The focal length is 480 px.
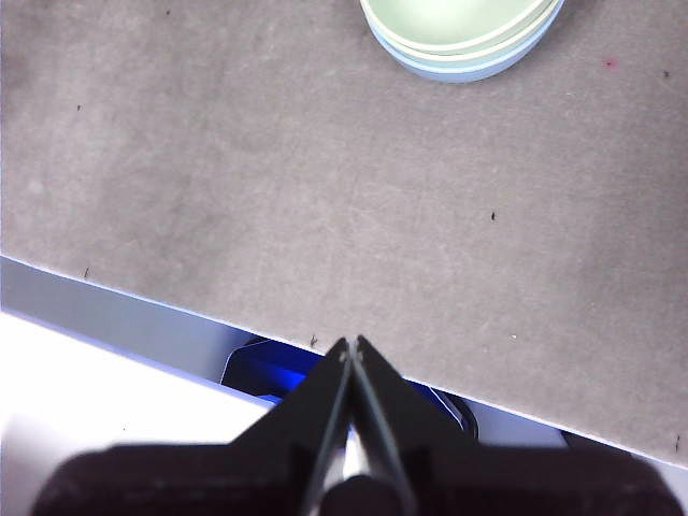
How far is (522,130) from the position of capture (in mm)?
354

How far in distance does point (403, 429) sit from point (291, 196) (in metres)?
0.32

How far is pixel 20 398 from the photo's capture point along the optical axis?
0.44 m

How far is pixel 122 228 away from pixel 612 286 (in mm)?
394

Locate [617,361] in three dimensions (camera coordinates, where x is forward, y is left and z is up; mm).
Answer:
(320, -174, -69)

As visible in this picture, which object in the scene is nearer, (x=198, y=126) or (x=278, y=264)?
(x=278, y=264)

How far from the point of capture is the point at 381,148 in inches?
14.93

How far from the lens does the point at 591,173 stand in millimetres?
338

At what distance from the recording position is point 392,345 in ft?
1.18

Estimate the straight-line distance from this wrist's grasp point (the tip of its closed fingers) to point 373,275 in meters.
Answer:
0.23

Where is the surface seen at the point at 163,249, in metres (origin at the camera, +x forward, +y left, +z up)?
(0.416, 0.161, 0.005)

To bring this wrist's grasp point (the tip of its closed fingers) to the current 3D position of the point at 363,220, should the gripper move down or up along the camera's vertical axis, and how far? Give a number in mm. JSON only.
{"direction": "up", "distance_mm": 53}

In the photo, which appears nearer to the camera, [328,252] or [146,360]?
[328,252]

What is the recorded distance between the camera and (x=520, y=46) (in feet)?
1.01

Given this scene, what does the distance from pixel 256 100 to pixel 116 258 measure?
0.18 meters

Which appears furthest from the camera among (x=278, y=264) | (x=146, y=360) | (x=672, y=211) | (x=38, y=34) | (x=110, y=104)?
(x=38, y=34)

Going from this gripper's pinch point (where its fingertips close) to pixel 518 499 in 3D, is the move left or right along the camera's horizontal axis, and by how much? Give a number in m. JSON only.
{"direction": "right", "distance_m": 0.018}

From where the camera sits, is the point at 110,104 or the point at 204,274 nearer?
the point at 204,274

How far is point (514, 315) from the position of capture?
34.0 cm

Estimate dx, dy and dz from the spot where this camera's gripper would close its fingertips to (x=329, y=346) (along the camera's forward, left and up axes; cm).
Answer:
(23.6, 1.7, -4.3)

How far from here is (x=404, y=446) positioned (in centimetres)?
7.8

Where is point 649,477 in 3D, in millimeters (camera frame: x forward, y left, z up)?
(55, -33, -25)

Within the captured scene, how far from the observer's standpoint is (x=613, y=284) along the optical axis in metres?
0.33

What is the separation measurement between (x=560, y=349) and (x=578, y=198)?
105 mm

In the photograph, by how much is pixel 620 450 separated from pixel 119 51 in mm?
523

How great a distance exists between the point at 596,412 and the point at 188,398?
0.30 metres

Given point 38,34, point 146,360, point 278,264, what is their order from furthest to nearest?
point 38,34
point 146,360
point 278,264
